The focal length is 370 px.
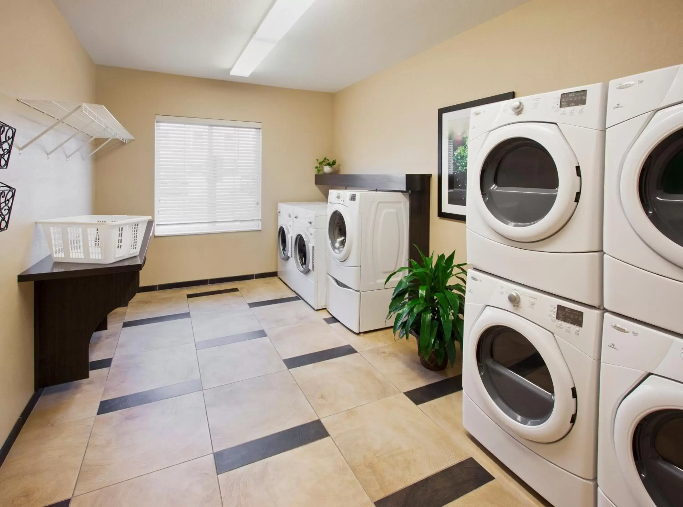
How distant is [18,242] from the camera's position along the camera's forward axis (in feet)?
6.30

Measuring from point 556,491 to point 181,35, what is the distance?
3.79 metres

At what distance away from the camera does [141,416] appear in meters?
2.11

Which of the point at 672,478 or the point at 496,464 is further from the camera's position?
the point at 496,464

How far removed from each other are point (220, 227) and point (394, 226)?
2.47m

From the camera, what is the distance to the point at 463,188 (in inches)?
114

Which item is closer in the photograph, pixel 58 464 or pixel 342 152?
pixel 58 464

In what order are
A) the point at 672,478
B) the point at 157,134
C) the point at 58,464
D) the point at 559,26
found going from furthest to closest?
the point at 157,134 → the point at 559,26 → the point at 58,464 → the point at 672,478

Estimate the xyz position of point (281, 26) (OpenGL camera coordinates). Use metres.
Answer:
(-0.42, 1.58, -2.60)

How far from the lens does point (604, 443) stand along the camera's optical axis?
1.27m

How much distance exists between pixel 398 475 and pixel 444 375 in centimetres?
101

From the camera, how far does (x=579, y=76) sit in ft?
6.86

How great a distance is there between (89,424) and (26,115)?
1.71 metres

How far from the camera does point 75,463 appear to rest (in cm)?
173

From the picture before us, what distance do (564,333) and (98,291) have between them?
8.16 feet

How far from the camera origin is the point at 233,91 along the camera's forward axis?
4496 mm

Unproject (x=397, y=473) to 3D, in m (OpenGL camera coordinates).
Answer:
(0.26, -1.01, -1.71)

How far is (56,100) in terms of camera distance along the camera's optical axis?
2.43 meters

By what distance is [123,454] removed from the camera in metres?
1.80

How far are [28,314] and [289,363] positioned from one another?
159 cm

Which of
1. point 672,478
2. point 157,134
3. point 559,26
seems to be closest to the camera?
point 672,478

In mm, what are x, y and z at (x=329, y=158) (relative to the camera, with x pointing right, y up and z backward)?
(-164, 1319, -5195)

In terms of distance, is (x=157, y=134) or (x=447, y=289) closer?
(x=447, y=289)
